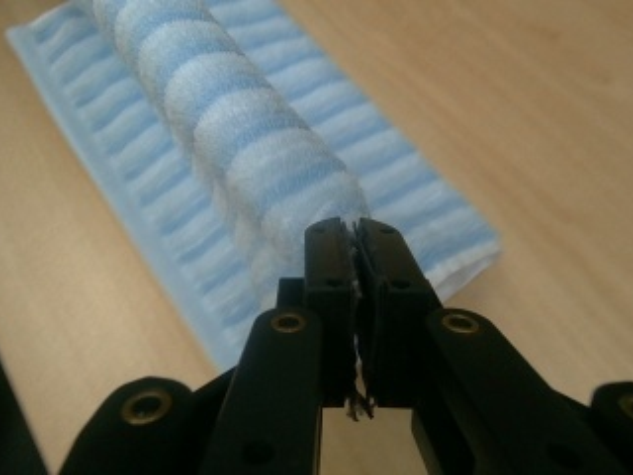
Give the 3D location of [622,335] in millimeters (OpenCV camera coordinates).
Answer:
(137, 44, 196)

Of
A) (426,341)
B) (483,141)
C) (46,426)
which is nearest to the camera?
(426,341)

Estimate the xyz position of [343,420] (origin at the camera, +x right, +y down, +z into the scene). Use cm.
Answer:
(1.1, 7.5, 17.7)

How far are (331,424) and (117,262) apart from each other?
12.1cm

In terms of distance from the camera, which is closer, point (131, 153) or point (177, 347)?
point (177, 347)

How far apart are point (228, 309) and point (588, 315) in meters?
0.16

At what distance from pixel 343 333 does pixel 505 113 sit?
0.21 meters

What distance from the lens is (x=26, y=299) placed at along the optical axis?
19.0cm

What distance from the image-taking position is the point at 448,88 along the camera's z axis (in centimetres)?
24.7

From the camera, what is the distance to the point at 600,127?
240mm

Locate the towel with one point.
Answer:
[232, 139]

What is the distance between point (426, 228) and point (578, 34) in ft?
0.58

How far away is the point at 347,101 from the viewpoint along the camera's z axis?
23.6 cm

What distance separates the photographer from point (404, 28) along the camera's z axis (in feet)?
0.87

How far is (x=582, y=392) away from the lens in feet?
0.61

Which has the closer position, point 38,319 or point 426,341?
point 426,341

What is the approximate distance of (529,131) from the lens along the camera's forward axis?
23.7 cm

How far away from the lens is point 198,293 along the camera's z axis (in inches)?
7.56
